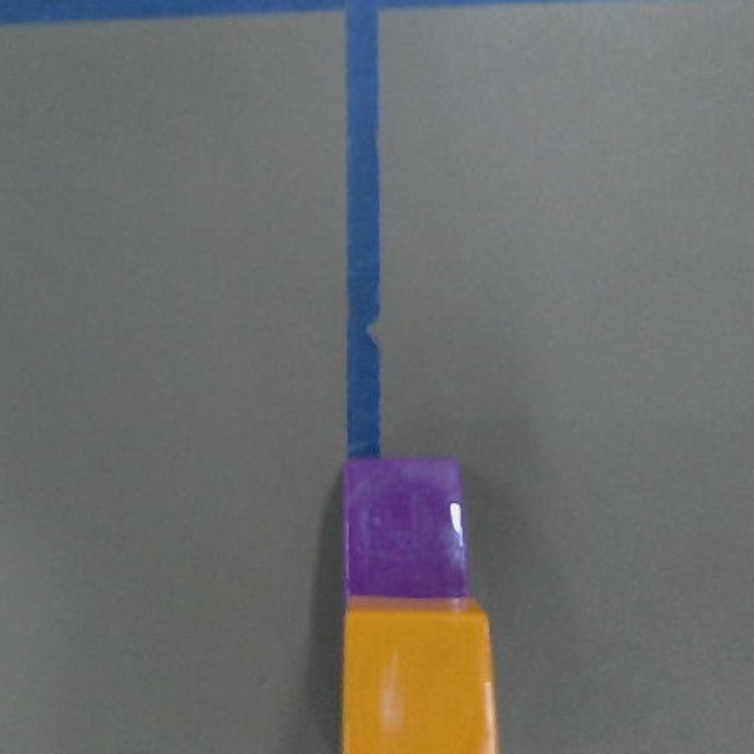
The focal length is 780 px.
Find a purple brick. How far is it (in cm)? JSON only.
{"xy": [405, 551], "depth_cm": 19.0}
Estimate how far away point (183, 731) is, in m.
0.223
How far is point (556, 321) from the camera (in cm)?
23.0
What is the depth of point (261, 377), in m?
0.232
